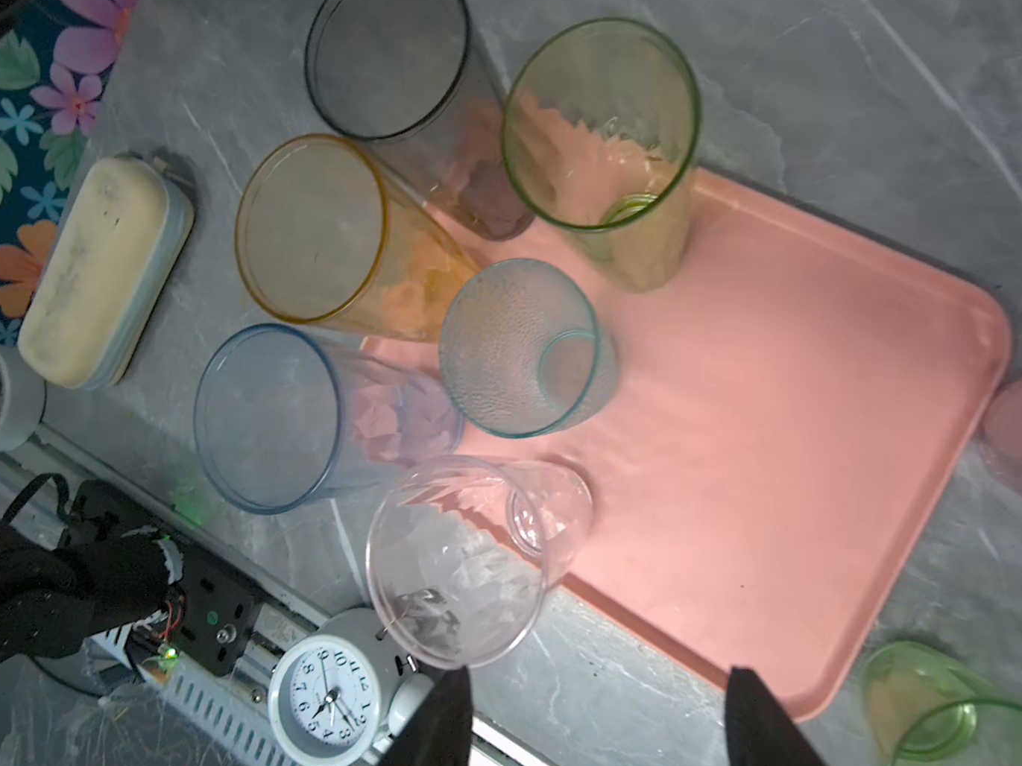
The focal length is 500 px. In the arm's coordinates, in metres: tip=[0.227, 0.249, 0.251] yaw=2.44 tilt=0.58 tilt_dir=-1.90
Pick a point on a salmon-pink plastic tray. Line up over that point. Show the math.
Salmon-pink plastic tray: at (817, 360)
Going straight down, the gripper lands at: (669, 526)
Gap right in the picture ≈ 0.090 m
Gap up in the picture ≈ 0.097 m
Picture right, in the arm's axes = (cos(yaw), sin(yaw)) = (cos(2.44), sin(2.44)) = (-0.764, 0.645)
Picture up, in the arm's axes = (-sin(yaw), cos(yaw)) = (-0.645, -0.764)
Move = gap right × picture right + gap up × picture up = 0.090 × (-0.764, 0.645) + 0.097 × (-0.645, -0.764) = (-0.131, -0.016) m
New position = tip + move = (0.227, 0.249) + (-0.131, -0.016) = (0.096, 0.233) m
Length of the move = √((-0.131)² + (-0.016)²) = 0.132 m
Lined up to begin with (within 0.02 m)? 0.132 ≥ 0.02, so no
